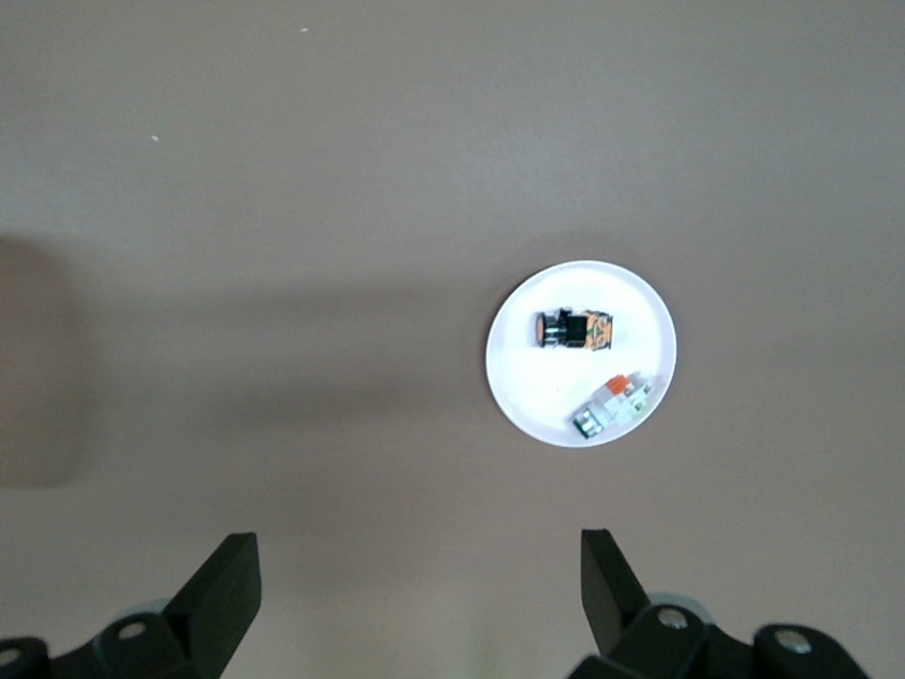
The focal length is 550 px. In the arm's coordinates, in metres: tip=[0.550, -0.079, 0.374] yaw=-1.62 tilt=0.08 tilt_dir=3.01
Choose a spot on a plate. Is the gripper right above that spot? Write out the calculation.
Plate: at (535, 389)
Where the gripper would land: (443, 325)
Gap right in the image ≈ 0.090 m
Gap up in the image ≈ -0.066 m
Image right, in the arm's axes = (cos(yaw), sin(yaw)) = (cos(-1.62), sin(-1.62)) = (-0.049, -0.999)
Image up, in the arm's axes = (-sin(yaw), cos(yaw)) = (0.999, -0.049)
Move = gap right * image right + gap up * image up = 0.090 * (-0.049, -0.999) + (-0.066) * (0.999, -0.049) = (-0.070, -0.087) m
New position = tip + move = (0.550, -0.079) + (-0.070, -0.087) = (0.480, -0.166) m
Distance to move = sqrt((-0.070)^2 + (-0.087)^2) = 0.112 m
Lined up (within 0.02 m)? 0.112 >= 0.02, so no
